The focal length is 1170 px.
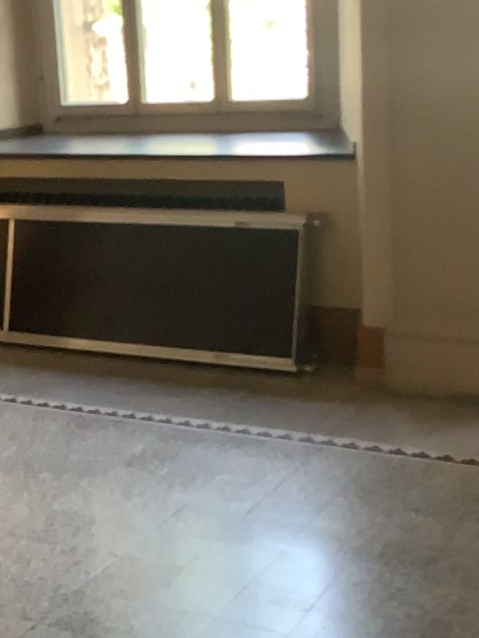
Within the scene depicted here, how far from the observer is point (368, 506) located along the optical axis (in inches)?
141

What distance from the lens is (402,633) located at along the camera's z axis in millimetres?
2818

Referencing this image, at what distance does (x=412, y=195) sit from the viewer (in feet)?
14.5

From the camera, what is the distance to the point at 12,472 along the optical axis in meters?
3.91

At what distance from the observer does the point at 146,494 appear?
146 inches

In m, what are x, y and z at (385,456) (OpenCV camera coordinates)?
(0.49, 0.46, 3.98)

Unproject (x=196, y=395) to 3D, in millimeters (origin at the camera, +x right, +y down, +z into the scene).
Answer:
(-172, 302, 4666)

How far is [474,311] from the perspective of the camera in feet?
14.6

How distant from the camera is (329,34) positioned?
4.76m

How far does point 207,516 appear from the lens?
3.52 meters

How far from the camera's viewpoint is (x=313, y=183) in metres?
4.95
